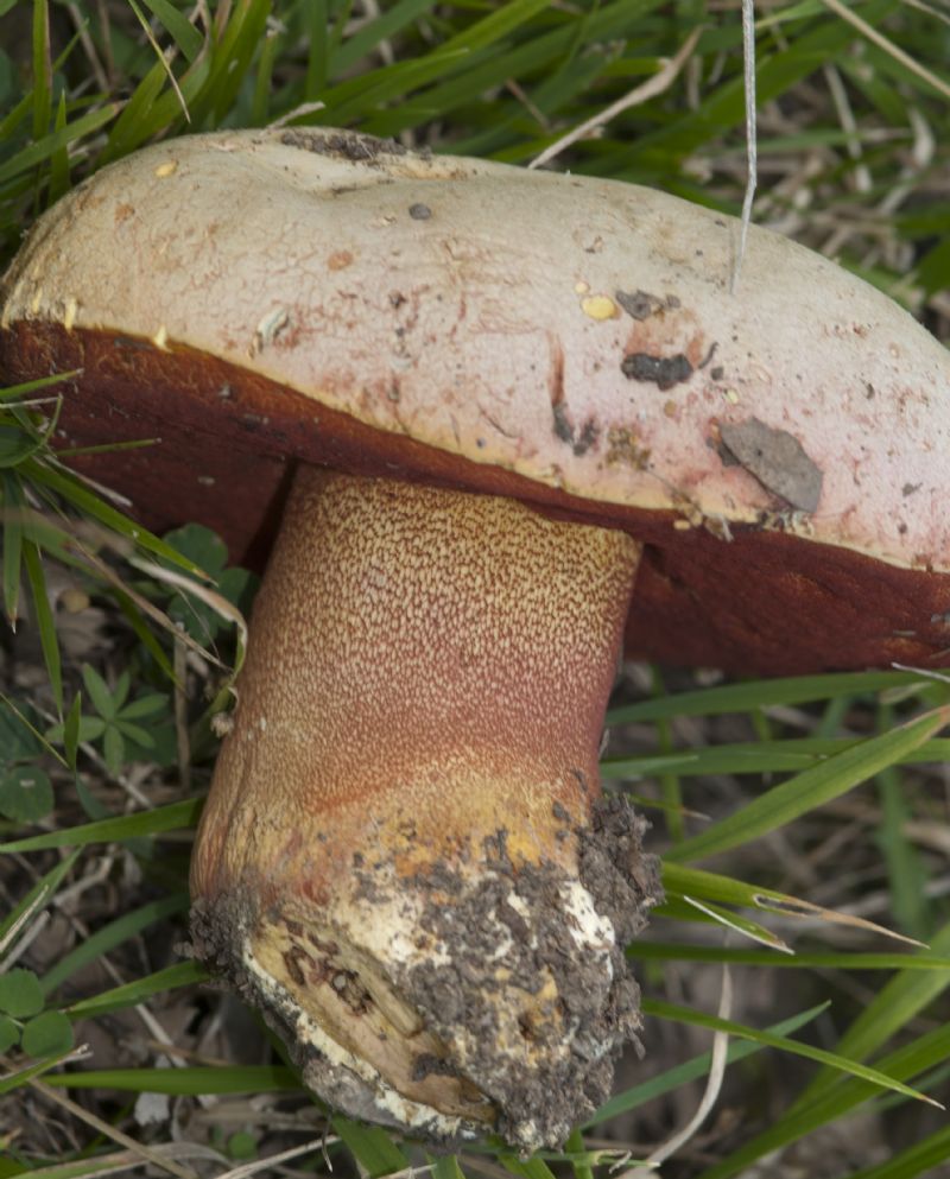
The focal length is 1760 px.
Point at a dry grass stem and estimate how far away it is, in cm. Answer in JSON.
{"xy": [624, 102], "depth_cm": 24.8}
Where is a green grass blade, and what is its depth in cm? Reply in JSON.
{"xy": [762, 695], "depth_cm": 26.0}
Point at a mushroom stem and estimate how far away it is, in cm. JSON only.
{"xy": [429, 810], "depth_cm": 19.6}
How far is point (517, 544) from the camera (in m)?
0.208
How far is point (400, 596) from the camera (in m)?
0.205
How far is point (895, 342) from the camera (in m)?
0.196
